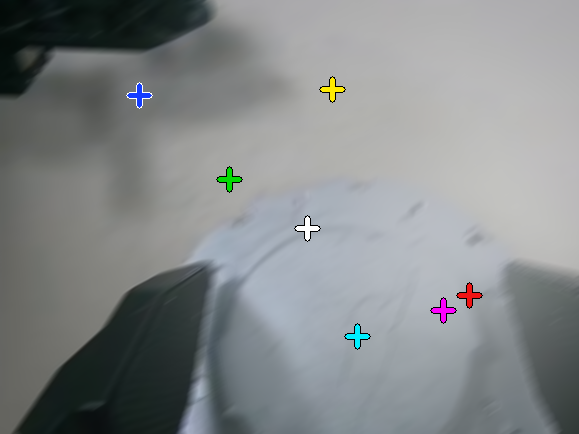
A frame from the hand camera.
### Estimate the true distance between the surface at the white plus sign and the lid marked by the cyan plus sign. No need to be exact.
around 3cm

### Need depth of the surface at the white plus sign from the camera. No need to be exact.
around 11cm

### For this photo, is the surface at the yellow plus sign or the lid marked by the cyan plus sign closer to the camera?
the lid marked by the cyan plus sign

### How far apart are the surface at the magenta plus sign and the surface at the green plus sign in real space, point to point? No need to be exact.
around 9cm

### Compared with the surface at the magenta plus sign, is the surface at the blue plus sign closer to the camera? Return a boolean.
false

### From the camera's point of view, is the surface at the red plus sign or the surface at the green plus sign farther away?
the surface at the green plus sign

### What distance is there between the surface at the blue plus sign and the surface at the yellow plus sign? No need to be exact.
around 8cm

